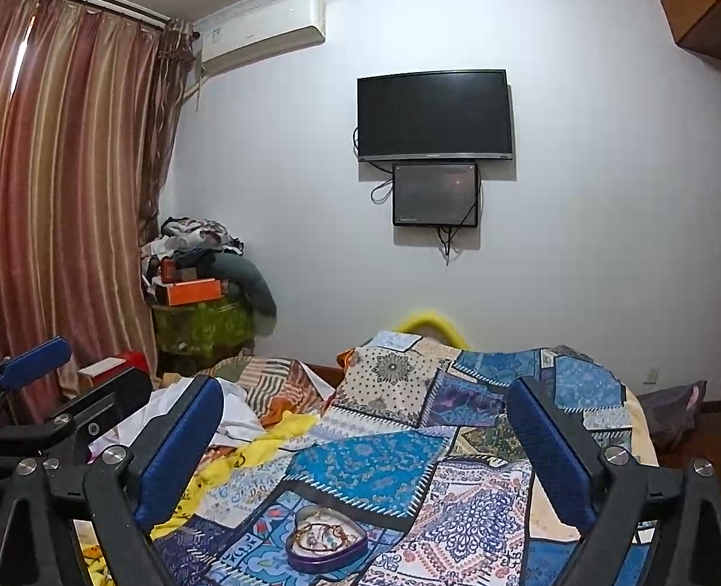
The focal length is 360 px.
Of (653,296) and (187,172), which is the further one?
(187,172)

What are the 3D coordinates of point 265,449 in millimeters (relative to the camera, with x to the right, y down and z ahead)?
(-196, 325, 671)

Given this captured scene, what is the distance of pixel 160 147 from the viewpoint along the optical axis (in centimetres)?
193.4

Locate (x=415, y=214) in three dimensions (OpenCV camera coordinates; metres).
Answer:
(0.251, -0.362, 1.604)

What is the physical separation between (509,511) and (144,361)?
1.364 meters

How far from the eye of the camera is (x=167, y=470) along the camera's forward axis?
83mm

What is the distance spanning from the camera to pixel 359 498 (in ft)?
1.581

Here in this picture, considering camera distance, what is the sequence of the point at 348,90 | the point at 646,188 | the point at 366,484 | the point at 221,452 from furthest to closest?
the point at 348,90 → the point at 646,188 → the point at 221,452 → the point at 366,484

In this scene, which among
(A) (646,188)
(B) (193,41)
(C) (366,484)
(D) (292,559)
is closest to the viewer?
(D) (292,559)

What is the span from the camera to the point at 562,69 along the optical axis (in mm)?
1276

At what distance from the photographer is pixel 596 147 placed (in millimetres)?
1305

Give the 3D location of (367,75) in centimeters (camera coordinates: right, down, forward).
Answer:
(3.8, -113.5, 161.6)

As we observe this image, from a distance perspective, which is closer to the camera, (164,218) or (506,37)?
(506,37)

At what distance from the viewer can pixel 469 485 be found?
1.570ft

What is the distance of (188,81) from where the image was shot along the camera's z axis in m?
2.005

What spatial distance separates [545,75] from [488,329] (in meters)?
1.298

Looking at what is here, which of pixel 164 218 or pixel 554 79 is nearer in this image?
pixel 554 79

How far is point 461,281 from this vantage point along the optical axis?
5.465 feet

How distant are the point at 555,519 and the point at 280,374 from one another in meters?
1.096

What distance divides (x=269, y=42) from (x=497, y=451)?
2196mm

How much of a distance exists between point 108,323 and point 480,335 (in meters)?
1.945

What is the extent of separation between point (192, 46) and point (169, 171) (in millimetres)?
971

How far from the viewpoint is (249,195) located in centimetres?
197.5
